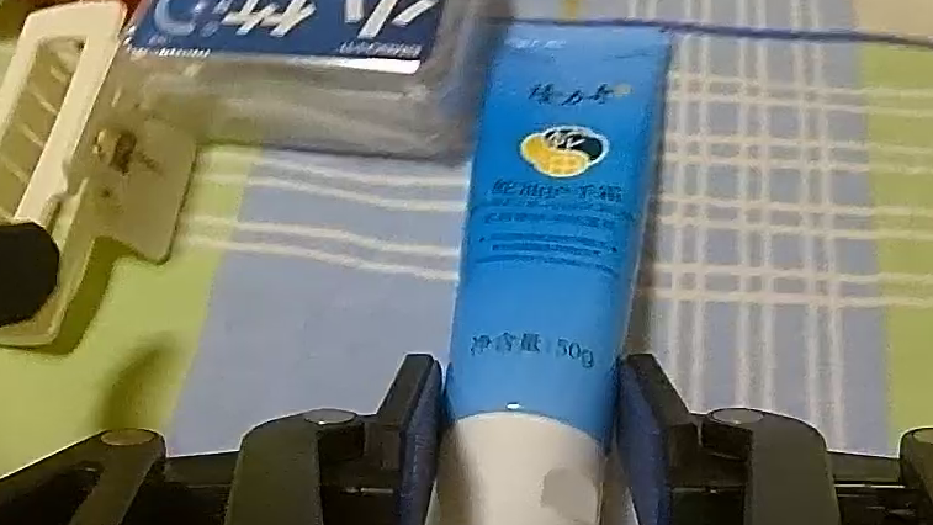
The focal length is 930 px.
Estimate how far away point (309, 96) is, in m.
0.204
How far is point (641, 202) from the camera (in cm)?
19.0
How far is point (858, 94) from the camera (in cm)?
21.8
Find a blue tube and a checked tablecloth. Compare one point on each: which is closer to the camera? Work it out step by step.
Blue tube: pixel (554, 242), depth ≈ 16.9 cm
Checked tablecloth: pixel (843, 168), depth ≈ 20.7 cm
Compare the depths: 16.9 < 20.7
Answer: blue tube
